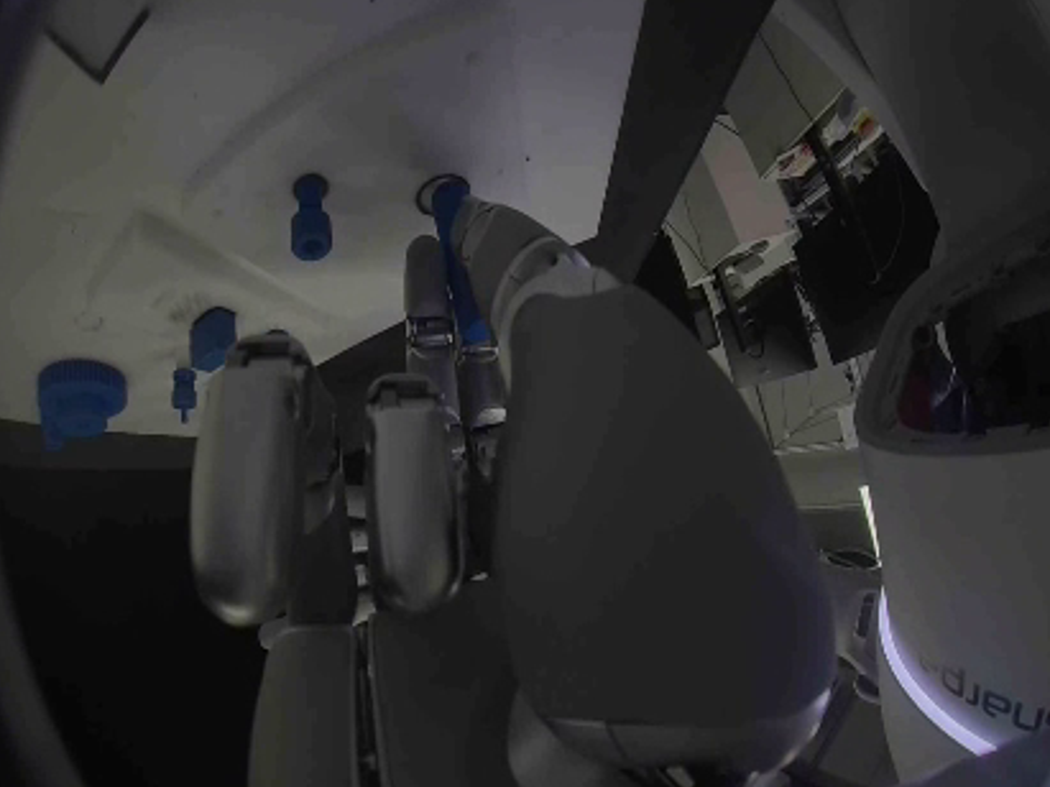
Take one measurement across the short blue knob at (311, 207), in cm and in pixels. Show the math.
Real size ≈ 2.4 cm
Opposite edges: (311, 175), (311, 261)
Apparent size = 261 - 175 = 86 px
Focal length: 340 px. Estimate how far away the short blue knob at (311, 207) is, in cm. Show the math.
Distance = focal length · real size / apparent size = 340 · 2.4 / 86 = 9.5 cm
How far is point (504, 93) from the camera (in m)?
0.100
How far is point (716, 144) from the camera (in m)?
1.207
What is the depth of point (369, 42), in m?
0.065
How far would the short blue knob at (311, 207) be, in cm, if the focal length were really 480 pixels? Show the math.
Distance = focal length · real size / apparent size = 480 · 2.4 / 86 = 13.4 cm
